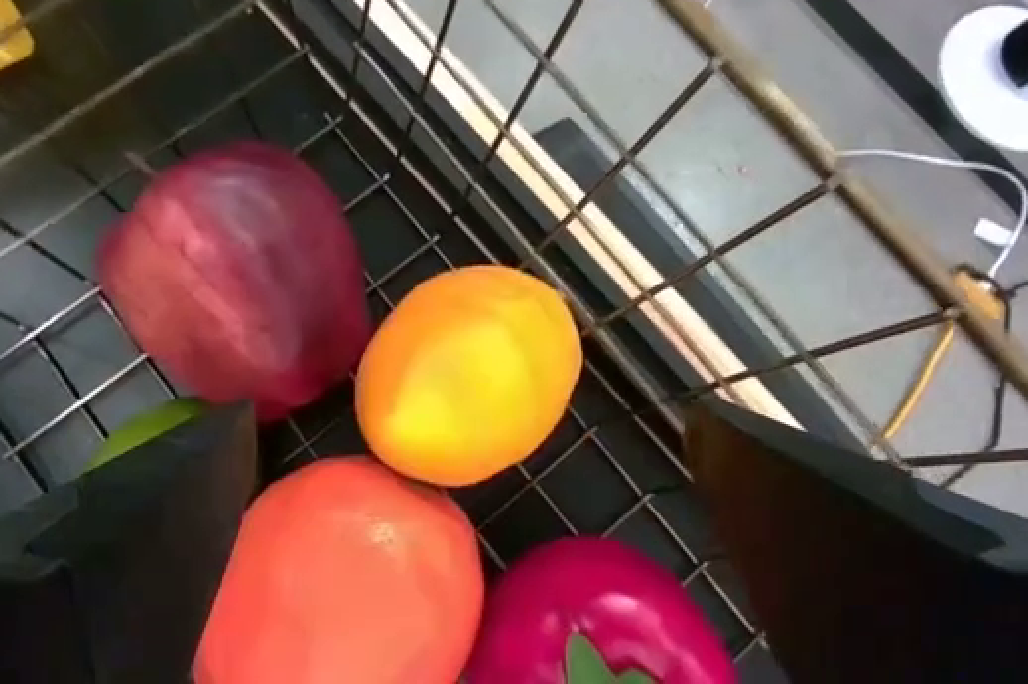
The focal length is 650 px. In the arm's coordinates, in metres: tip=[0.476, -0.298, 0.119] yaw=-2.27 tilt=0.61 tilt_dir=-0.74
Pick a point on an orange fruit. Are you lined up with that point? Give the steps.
Orange fruit: at (471, 365)
Where the gripper would land, going straight down: (465, 451)
Error right in the picture ≈ 0.001 m
Error up in the picture ≈ 0.019 m
Picture right, in the arm's axes = (cos(yaw), sin(yaw)) = (cos(-2.27), sin(-2.27)) = (-0.644, -0.765)
Picture up, in the arm's axes = (-sin(yaw), cos(yaw)) = (0.765, -0.644)
Move = error right · picture right + error up · picture up = 0.001 · (-0.644, -0.765) + 0.019 · (0.765, -0.644) = (0.014, -0.013) m
Goal = tip + move = (0.476, -0.298) + (0.014, -0.013) = (0.490, -0.311) m
Length of the move = √(0.014² + (-0.013)²) = 0.019 m
Lined up (within 0.02 m)? 0.019 < 0.02, so yes
